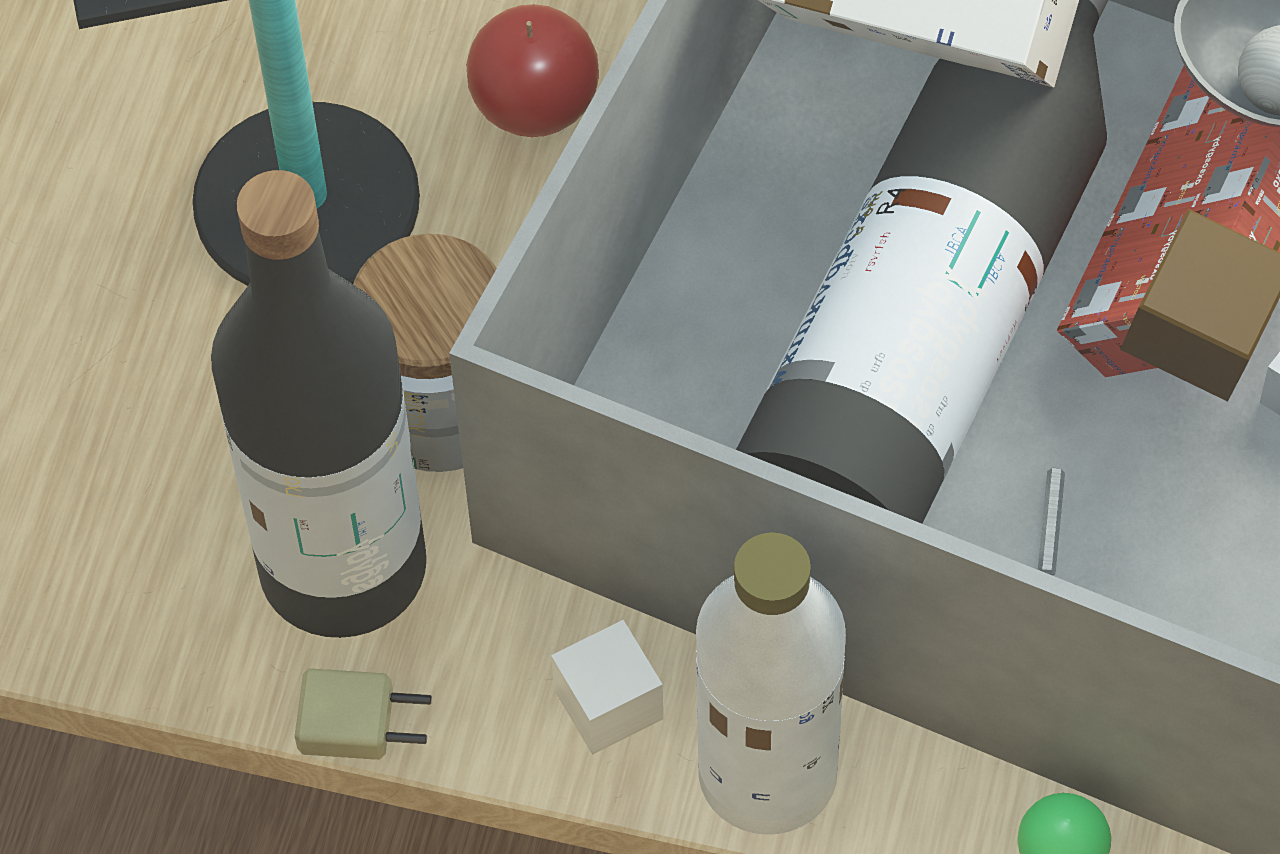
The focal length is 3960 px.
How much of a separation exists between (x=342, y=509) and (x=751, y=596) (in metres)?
0.203

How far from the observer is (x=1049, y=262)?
180.8 centimetres

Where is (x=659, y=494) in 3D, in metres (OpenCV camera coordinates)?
(0.008, 0.028, 1.661)

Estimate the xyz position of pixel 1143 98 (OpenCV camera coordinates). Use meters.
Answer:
(0.241, -0.157, 1.892)

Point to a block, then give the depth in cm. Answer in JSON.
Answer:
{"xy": [607, 687], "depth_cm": 171.0}

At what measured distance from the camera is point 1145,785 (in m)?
1.687

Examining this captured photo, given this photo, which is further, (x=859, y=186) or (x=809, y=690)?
(x=859, y=186)

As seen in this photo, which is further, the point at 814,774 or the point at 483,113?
the point at 483,113

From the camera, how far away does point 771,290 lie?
1844 mm

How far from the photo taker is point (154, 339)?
6.041 ft

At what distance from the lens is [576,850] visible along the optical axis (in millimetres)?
2567

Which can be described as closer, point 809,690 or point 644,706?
point 809,690

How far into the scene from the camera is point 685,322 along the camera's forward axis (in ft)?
6.026

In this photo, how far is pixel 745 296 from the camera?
184.3 cm

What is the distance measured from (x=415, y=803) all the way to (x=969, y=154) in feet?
1.247

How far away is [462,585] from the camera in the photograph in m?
1.776

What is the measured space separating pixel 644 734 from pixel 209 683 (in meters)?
0.194

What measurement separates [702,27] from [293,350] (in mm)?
316
